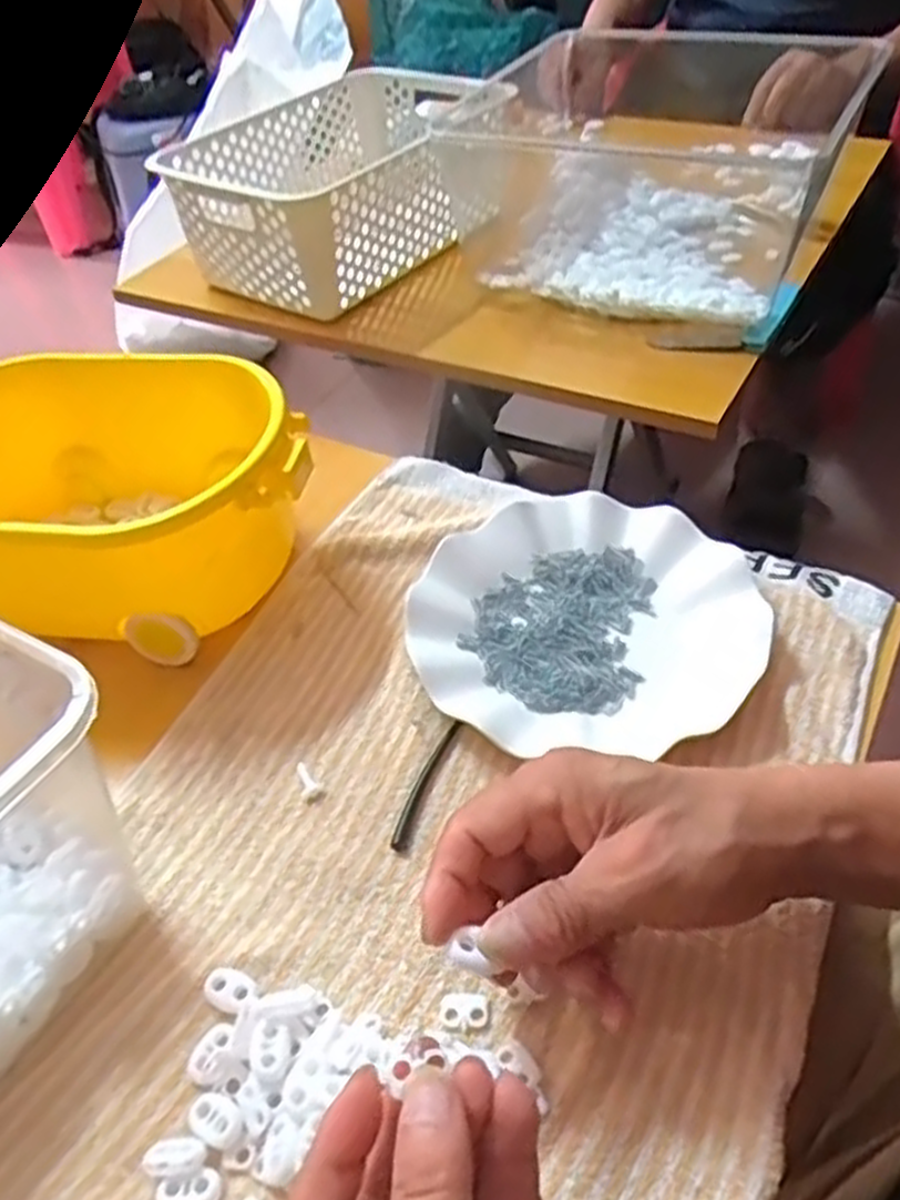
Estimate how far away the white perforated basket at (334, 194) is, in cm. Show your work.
Endpoints: (174, 208), (479, 81)
Real size: about 31.0 cm
Size in the image = sqrt((479 - 174)^2 + (208 - 81)^2) = 330 px
Focal length: about 890 px
Depth = focal length * real size / size in the image = 890 * 31.0 / 330 = 83.6 cm
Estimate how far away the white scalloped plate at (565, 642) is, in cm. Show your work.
Endpoints: (404, 626), (773, 626)
Real size: about 20.1 cm
Size in the image = 773 - 404 = 369 px
Depth = focal length * real size / size in the image = 890 * 20.1 / 369 = 48.5 cm
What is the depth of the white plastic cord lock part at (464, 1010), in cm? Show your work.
Endpoints: (438, 1013), (490, 1013)
Real size: about 2.0 cm
Size in the image = 490 - 438 = 52 px
Depth = focal length * real size / size in the image = 890 * 2.0 / 52 = 34.2 cm
